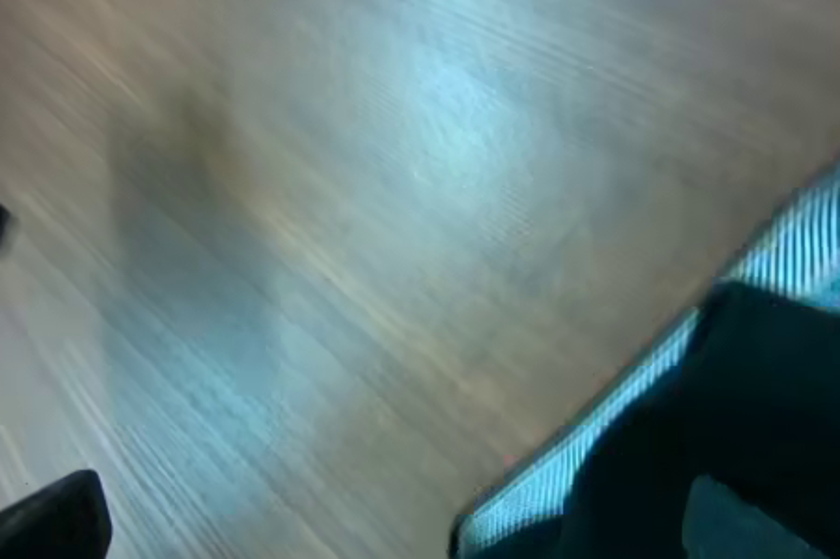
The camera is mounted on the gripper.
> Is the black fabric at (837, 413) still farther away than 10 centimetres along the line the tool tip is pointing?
no
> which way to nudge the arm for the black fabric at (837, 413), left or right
right
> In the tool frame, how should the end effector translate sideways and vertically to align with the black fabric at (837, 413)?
11.4 centimetres to the right, 2.6 centimetres down
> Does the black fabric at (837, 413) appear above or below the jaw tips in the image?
above
